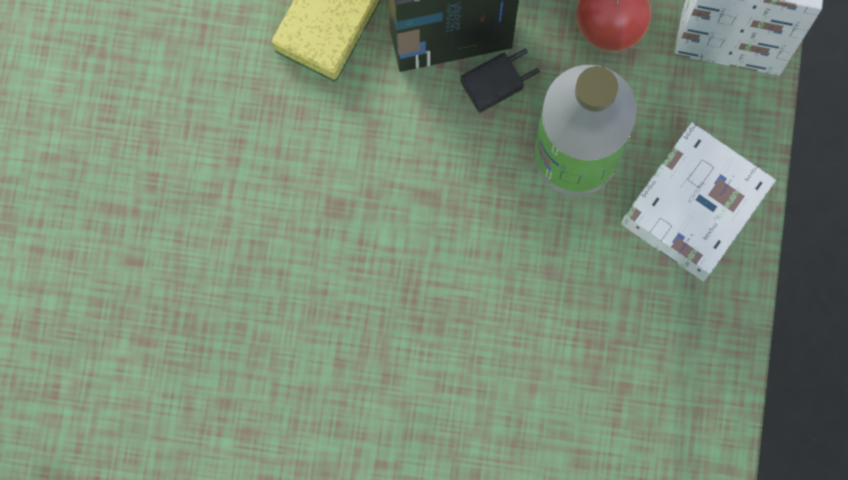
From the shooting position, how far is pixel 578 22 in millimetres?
1481

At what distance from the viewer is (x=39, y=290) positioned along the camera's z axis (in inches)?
57.85

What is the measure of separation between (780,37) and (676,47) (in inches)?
4.10

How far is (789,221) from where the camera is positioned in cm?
244.0

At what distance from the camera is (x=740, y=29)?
1.417 m

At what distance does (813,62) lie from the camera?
2485mm

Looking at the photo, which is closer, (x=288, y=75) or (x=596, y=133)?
(x=596, y=133)

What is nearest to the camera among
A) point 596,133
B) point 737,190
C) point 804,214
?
point 596,133

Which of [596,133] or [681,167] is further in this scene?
[681,167]

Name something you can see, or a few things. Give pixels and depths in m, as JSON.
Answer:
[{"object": "bottle", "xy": [583, 129], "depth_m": 1.334}]

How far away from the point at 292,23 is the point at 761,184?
39.7 cm

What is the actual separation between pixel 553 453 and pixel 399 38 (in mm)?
346

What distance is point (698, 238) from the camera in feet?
4.729

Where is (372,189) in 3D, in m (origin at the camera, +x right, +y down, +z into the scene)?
(-0.042, -0.041, 1.485)

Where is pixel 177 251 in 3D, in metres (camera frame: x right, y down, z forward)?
(-0.198, 0.009, 1.475)

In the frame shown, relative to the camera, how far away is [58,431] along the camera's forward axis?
1.446 metres

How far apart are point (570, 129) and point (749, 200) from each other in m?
0.191

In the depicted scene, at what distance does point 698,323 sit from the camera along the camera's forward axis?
1.462 metres
